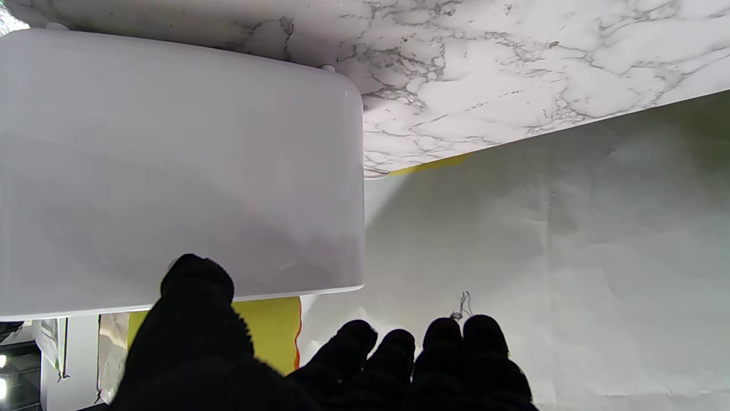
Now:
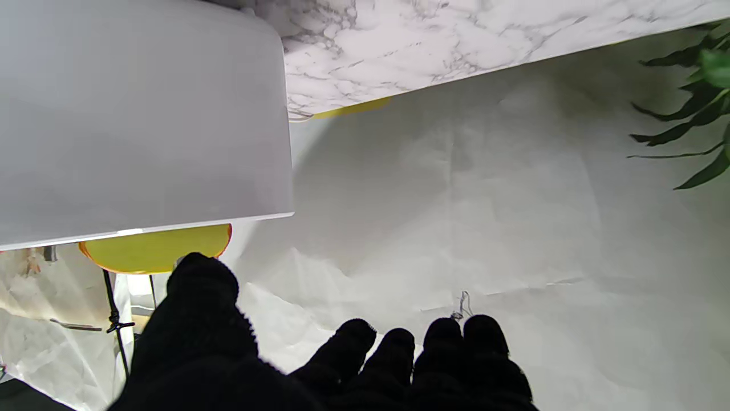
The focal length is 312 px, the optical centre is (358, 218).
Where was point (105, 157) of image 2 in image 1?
[168, 220]
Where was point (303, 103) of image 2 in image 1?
[380, 160]
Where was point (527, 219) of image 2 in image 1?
[661, 299]
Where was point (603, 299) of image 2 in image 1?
out of view
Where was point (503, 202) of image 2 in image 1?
[622, 275]
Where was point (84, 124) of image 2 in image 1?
[152, 184]
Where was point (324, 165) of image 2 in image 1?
[398, 222]
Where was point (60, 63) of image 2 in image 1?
[139, 125]
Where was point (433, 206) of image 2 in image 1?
[525, 274]
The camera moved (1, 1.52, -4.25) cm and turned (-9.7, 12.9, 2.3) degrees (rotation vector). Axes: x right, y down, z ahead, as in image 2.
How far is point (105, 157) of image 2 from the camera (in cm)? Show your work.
Match in image 1: (168, 220)
Lens distortion: small
Corrected for the turn = (168, 220) rotated by (9.7, -12.9, -2.3) degrees = (50, 173)
Disparity in x = 50 - 105 = -55 px
Pixels from centre = 50 - 358 = -308 px
Depth = (focal length · move right - pixels from centre · move ahead) / disparity = (312 · 1 - (-308) · (-4.25)) / (-55) = (312 - 1309) / (-55) = -997 / (-55) = 18.1 cm
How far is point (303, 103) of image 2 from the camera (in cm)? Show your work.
Match in image 1: (380, 160)
Lens distortion: small
Corrected for the turn = (380, 160) rotated by (9.7, -12.9, -2.3) degrees = (305, 102)
Disparity in x = 305 - 303 = 2 px, too small to triangulate
Estimated depth ≈ 49.1 cm
